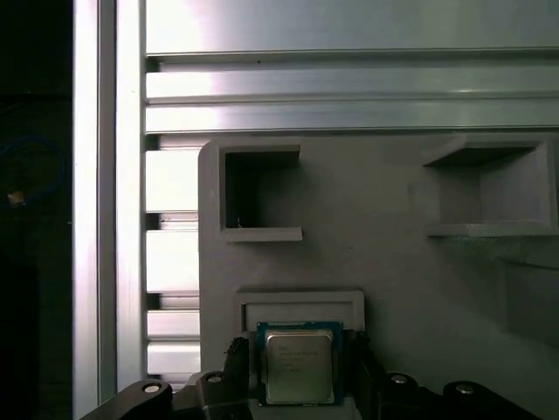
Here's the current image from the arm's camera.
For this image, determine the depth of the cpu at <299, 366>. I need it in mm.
149

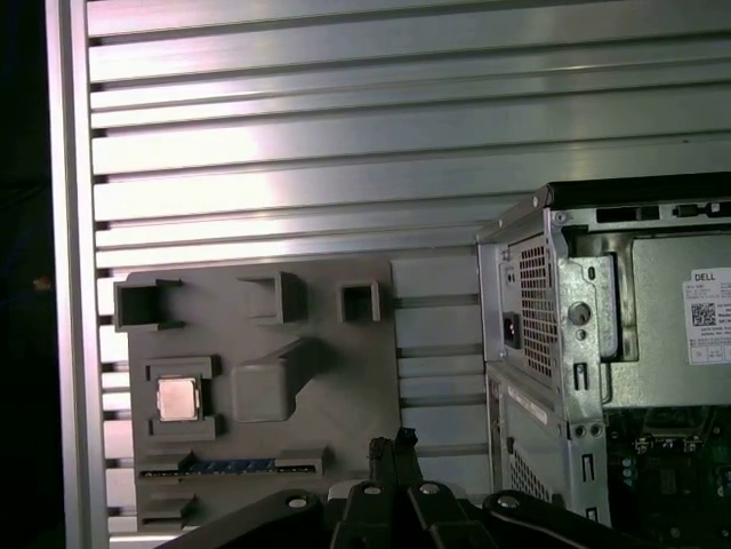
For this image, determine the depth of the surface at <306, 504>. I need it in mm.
104

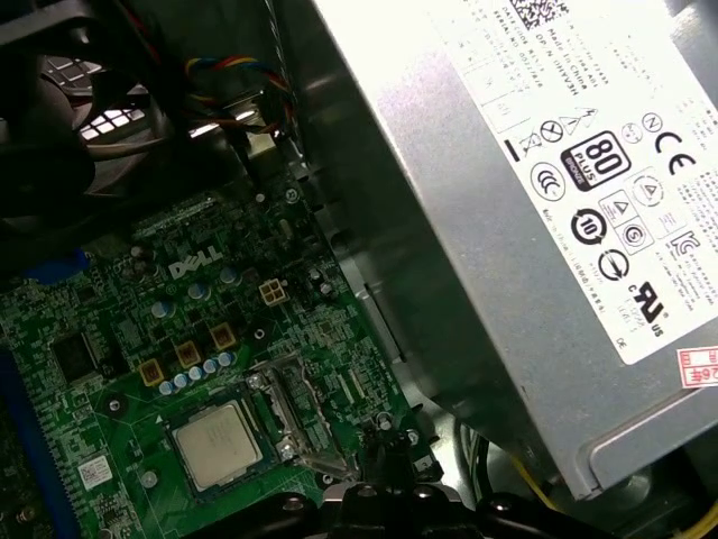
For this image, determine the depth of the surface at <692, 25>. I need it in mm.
88

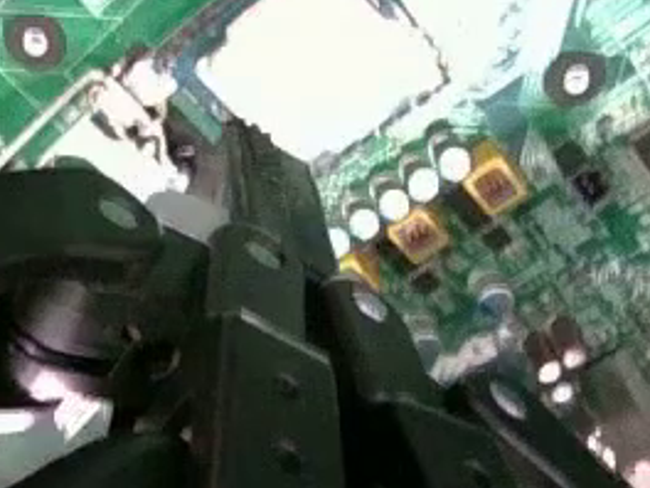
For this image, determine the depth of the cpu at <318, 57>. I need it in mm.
186

